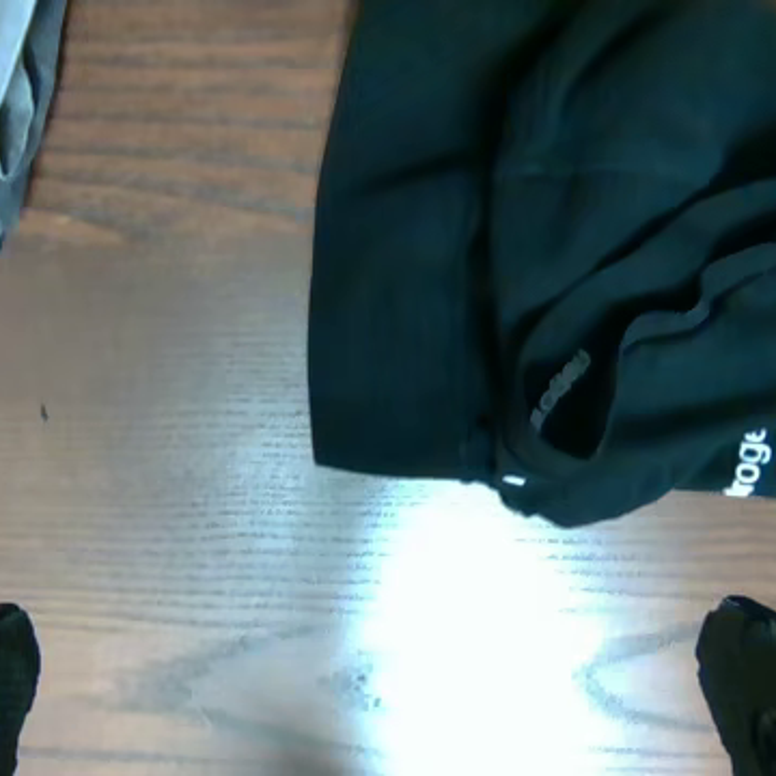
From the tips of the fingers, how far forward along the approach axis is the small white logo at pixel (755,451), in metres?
Approx. 0.172m.

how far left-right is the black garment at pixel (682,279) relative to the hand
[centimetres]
For the black garment at pixel (682,279): 11.8cm right.

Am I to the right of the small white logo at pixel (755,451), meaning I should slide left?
Nope.

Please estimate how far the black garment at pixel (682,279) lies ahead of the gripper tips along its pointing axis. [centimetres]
Around 18.4cm forward.

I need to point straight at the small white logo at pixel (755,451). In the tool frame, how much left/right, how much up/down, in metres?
It's 0.157m right and 0.075m down.

